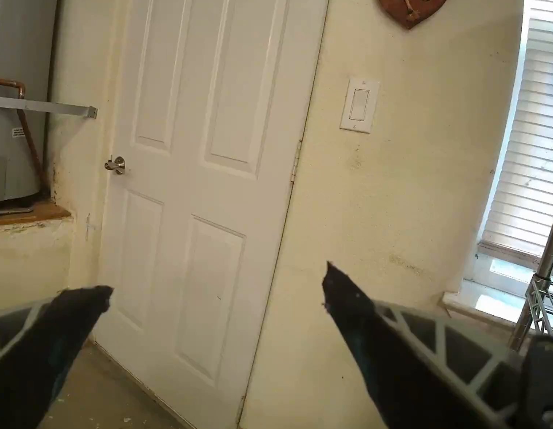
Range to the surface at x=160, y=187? approx. 1.20 m
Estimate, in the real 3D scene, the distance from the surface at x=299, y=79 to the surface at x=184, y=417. approx. 1.23 m
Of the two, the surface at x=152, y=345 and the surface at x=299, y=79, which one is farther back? the surface at x=152, y=345
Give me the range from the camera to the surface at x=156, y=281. approx. 1.27 m
